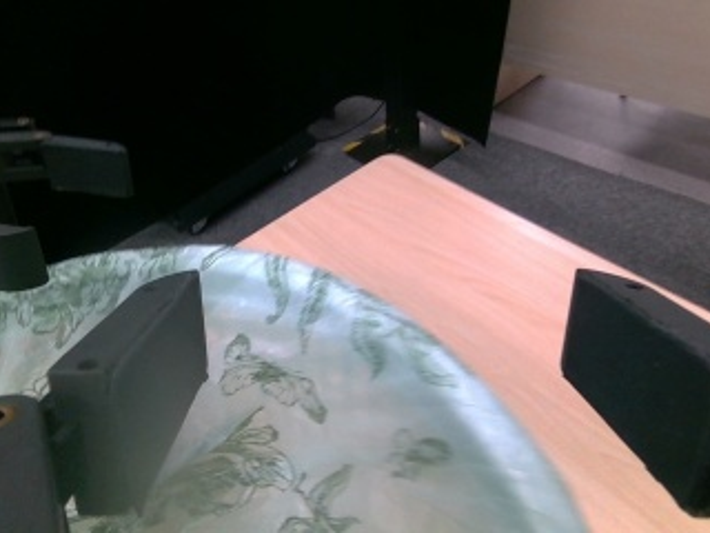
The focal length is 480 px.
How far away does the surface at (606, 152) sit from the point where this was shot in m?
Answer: 1.65
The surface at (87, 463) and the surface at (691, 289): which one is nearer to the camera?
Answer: surface at (87, 463)
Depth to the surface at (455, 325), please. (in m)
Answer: 0.46
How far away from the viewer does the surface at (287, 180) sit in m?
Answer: 1.74
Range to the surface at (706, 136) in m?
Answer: 1.65
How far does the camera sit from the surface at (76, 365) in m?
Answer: 0.06
